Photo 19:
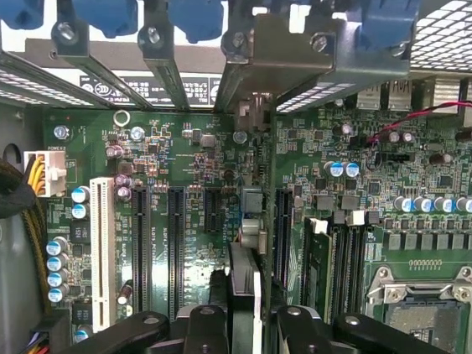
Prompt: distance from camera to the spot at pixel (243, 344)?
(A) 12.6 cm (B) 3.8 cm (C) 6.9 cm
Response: A

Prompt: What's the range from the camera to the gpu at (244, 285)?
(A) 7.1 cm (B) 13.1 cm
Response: B

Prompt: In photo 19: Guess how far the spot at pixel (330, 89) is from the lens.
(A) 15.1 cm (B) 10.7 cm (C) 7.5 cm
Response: B

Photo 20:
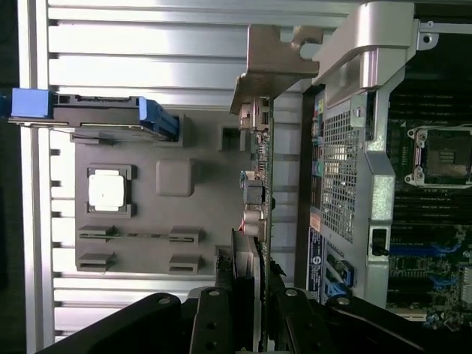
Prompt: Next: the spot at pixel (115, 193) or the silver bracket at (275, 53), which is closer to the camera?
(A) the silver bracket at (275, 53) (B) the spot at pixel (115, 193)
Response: A

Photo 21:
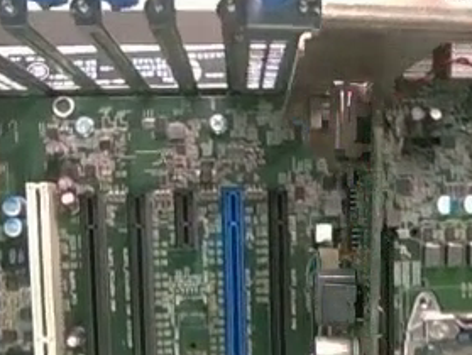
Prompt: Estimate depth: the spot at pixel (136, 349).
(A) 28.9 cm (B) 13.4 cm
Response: A

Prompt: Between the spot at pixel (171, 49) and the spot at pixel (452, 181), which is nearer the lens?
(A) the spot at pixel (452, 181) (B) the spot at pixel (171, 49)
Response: B

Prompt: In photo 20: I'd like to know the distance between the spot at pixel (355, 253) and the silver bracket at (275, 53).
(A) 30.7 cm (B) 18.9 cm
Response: B

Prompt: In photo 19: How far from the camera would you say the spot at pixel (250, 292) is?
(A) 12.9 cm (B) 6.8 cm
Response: A

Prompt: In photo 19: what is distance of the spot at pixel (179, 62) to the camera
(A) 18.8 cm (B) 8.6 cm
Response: A

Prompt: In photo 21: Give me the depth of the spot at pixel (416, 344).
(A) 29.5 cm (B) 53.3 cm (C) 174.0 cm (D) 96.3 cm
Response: A

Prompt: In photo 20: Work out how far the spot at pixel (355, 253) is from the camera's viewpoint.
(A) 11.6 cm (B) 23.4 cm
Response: B

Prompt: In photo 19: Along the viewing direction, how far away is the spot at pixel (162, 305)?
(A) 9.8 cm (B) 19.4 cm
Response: B

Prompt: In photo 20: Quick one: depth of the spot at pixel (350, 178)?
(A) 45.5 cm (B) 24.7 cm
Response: B

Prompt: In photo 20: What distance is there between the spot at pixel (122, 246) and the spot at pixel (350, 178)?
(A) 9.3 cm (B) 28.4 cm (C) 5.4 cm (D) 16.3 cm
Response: B

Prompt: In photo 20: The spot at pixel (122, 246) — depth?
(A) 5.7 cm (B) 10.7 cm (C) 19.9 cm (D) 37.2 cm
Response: D

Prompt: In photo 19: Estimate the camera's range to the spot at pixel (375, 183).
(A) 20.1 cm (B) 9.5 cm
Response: A

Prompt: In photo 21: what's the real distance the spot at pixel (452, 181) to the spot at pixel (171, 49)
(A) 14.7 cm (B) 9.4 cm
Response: A

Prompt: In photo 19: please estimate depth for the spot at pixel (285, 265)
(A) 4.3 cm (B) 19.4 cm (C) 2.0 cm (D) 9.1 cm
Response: B

